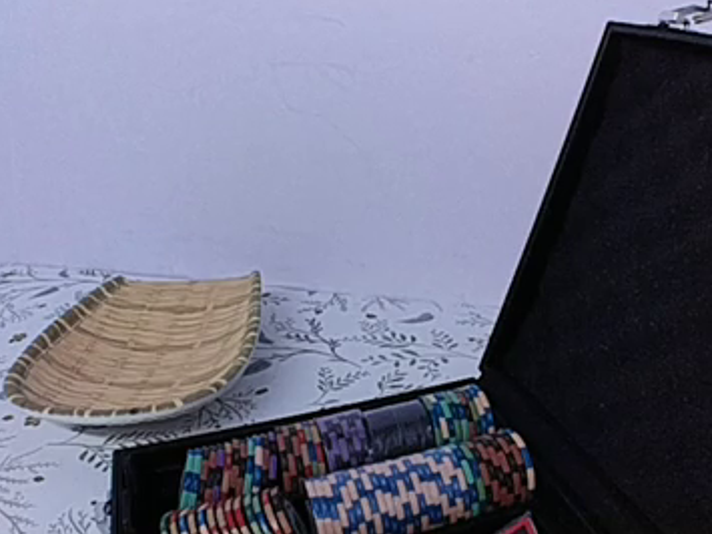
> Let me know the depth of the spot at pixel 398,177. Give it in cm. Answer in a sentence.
It's roughly 52.4 cm from the lens.
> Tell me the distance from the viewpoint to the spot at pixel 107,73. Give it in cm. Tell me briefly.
Approximately 58.4 cm.
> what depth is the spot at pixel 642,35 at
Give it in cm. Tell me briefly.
29.1 cm or so.
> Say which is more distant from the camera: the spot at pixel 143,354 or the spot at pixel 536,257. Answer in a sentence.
It's the spot at pixel 143,354.
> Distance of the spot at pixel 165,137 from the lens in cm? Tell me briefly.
58.5 cm or so.
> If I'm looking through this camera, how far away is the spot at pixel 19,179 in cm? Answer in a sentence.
It's 66.7 cm away.
